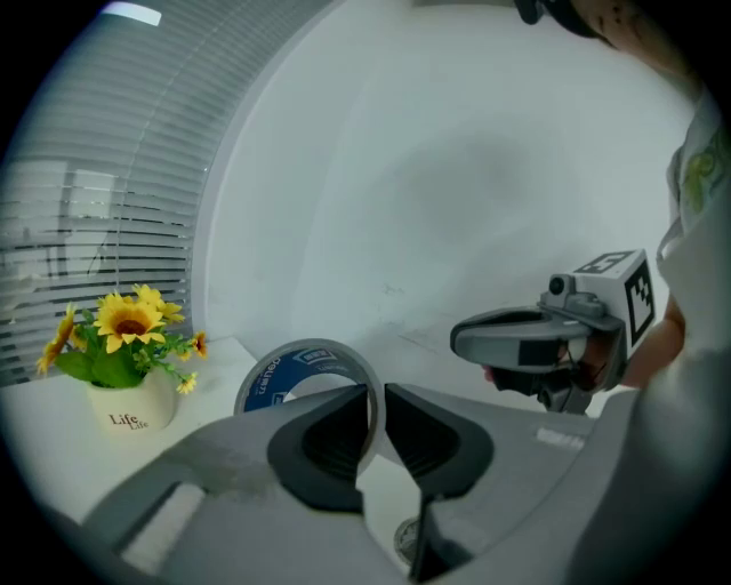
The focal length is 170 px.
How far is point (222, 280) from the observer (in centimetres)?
31.0

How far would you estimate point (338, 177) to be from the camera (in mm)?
438

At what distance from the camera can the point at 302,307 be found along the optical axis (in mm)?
533

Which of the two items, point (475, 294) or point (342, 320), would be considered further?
point (342, 320)

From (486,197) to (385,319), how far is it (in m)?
0.360

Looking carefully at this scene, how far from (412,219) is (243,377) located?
47.9 centimetres

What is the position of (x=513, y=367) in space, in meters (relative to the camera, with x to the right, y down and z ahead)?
(0.093, 0.047, 0.085)

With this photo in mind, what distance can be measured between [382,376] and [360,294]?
8.96 inches

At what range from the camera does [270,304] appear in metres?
0.449

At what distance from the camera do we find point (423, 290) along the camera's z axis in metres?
0.374

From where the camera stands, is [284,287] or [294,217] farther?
[284,287]

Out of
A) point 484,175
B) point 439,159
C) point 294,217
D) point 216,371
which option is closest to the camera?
point 216,371

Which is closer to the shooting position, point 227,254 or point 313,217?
point 227,254

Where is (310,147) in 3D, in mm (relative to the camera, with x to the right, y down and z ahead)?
(-153, -387, 365)

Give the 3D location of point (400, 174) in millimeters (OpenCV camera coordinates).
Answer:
(79, -291, 367)

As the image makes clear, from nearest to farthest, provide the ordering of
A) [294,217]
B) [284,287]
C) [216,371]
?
1. [216,371]
2. [294,217]
3. [284,287]

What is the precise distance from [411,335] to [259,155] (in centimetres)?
53.0

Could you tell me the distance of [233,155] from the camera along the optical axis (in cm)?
23.0

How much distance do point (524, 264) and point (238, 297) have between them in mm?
640

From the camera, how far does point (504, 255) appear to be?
0.967ft

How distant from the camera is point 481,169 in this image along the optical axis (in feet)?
0.949

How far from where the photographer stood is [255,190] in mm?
303

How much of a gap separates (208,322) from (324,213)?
16.29 inches
